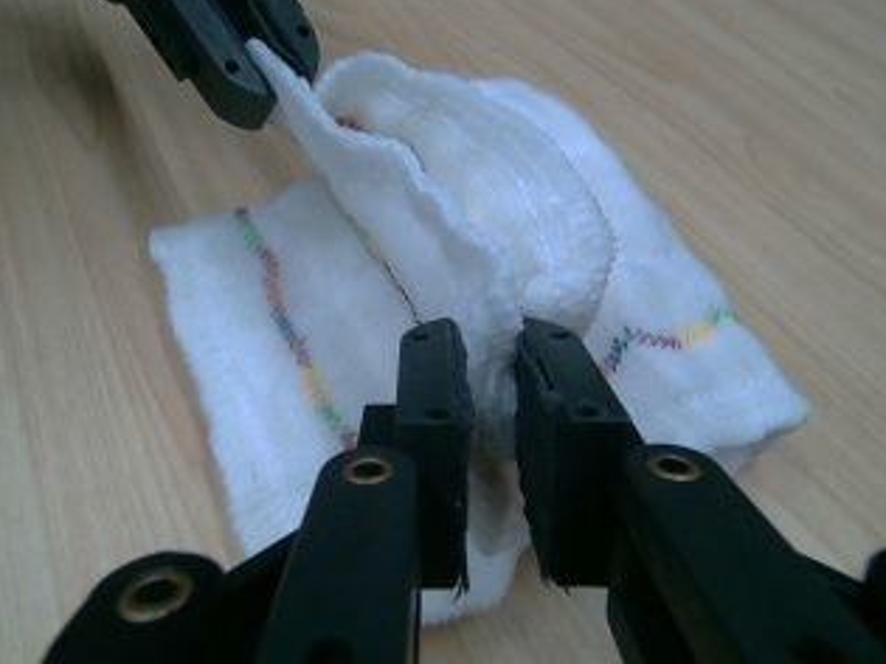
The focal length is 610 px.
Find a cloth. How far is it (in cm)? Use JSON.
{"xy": [471, 215], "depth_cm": 12.5}
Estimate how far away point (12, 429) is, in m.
0.162
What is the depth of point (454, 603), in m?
0.115
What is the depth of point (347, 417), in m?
0.154
